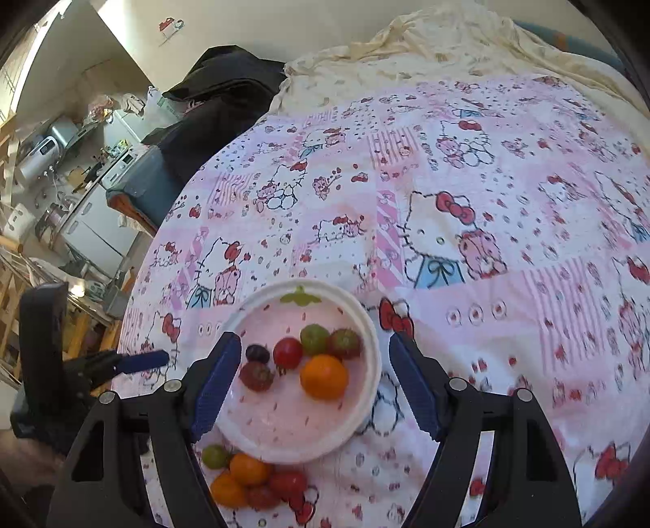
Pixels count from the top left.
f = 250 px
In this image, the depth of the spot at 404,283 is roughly 230 millimetres.
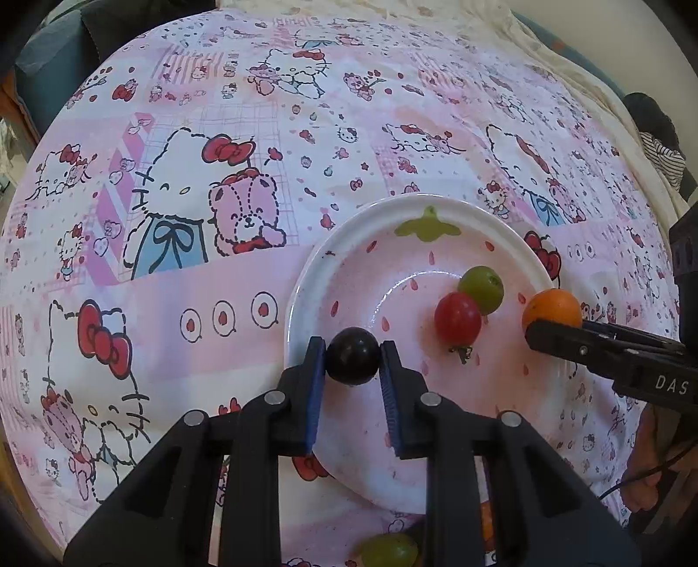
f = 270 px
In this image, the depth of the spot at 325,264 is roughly 142 millimetres.
